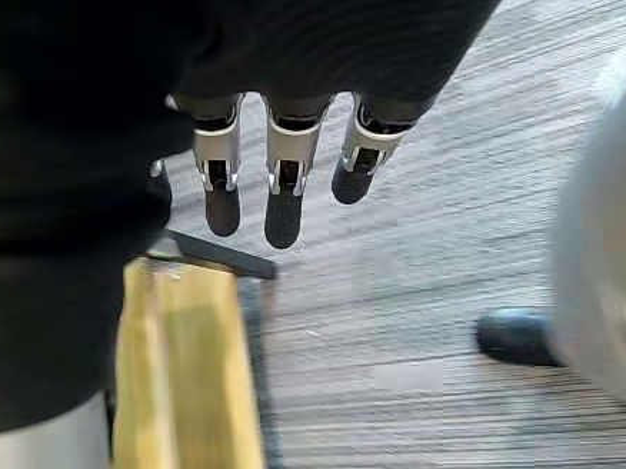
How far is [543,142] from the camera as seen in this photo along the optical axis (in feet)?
1.793

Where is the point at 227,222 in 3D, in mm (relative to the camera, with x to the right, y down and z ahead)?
(-34, -5, 166)

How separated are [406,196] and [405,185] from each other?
16 millimetres

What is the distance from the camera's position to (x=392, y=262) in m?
0.584

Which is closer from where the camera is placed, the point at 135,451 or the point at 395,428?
the point at 135,451

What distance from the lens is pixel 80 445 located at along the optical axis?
5.6 cm

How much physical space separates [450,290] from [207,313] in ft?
0.995

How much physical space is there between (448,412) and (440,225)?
0.229 m

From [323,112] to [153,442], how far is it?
0.333 m

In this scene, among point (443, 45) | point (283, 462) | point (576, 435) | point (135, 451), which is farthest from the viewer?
point (283, 462)

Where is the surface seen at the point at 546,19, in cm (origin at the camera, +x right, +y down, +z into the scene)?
(27.5, -25.6, 56.2)

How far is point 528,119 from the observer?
55.5cm

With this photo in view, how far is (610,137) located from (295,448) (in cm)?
57.2

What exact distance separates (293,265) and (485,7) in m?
0.566

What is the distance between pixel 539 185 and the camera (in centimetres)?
54.2

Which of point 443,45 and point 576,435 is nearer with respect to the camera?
point 443,45

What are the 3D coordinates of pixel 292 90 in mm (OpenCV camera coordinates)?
(-4, -26, 79)

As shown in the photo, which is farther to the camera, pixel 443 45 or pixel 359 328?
pixel 359 328

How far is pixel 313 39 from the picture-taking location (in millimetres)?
65

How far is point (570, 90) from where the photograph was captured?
1.789ft

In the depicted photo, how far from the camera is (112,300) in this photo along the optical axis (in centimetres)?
5.8

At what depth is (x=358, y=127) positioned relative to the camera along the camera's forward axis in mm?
132

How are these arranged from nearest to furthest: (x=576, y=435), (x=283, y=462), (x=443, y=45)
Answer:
(x=443, y=45) < (x=576, y=435) < (x=283, y=462)
